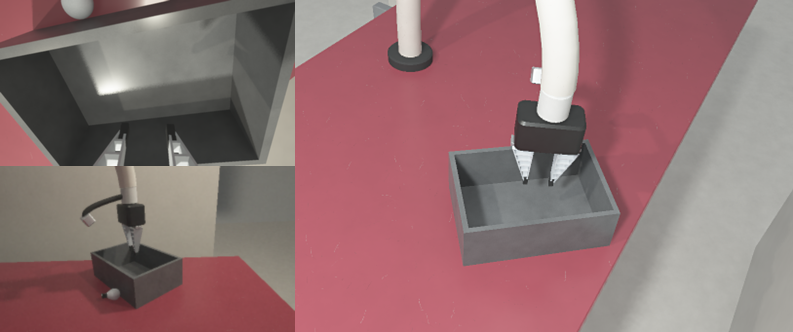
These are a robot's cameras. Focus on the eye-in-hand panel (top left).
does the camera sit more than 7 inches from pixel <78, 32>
no
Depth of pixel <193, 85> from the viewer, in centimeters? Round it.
approximately 21 centimeters
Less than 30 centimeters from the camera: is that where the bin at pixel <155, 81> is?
yes
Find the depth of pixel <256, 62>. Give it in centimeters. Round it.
approximately 14 centimeters
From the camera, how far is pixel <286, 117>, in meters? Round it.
approximately 0.52 meters
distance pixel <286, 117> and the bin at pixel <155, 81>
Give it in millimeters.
approximately 544 millimeters
